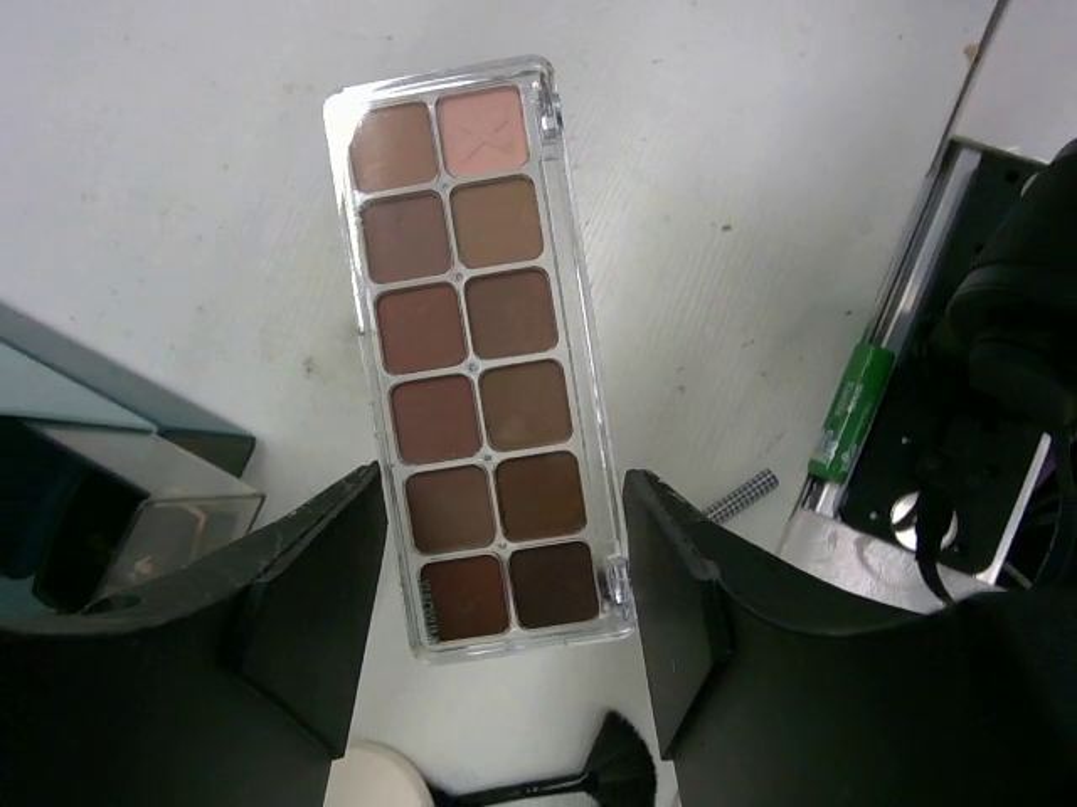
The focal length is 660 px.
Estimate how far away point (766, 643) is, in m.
0.06
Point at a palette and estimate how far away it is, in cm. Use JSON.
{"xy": [450, 163], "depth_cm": 14.5}
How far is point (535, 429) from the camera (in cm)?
14.4
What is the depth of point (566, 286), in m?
0.15
